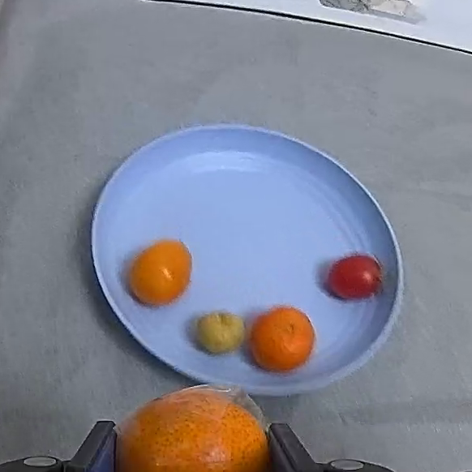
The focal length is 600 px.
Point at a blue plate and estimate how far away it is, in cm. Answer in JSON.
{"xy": [264, 212], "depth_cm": 38.5}
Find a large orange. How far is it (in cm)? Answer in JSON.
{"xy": [193, 452], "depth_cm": 12.6}
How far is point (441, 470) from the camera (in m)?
0.318
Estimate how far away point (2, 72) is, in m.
0.414
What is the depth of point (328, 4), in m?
0.534
